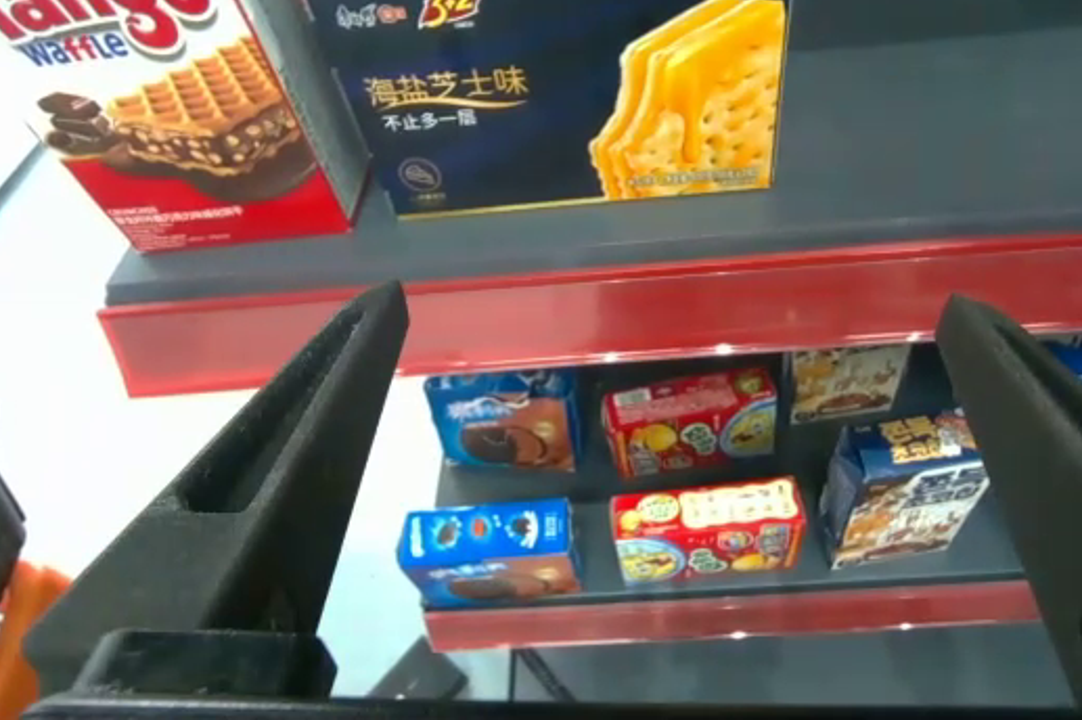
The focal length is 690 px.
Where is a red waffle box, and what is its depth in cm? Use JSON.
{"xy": [689, 423], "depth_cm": 57.2}
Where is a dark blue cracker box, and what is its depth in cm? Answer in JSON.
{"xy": [484, 553], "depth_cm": 51.6}
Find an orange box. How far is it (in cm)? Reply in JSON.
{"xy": [727, 528], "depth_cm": 51.1}
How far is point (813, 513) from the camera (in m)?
0.567
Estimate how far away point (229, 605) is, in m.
0.071
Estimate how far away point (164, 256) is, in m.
0.284
